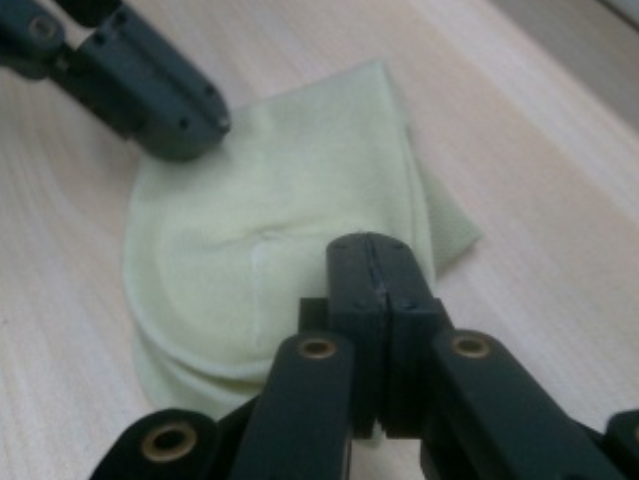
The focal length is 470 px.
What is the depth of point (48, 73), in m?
0.113
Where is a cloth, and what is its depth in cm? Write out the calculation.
Pixel: (309, 178)
Opposite edges: (135, 314), (413, 156)
Size in the image = sqrt((413 - 135)^2 + (314 - 156)^2) = 320 px
Real size ≈ 8.7 cm
Distance = focal length * real size / size in the image = 470 * 8.7 / 320 = 12.8 cm
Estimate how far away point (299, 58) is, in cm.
16.8
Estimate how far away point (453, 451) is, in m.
0.065
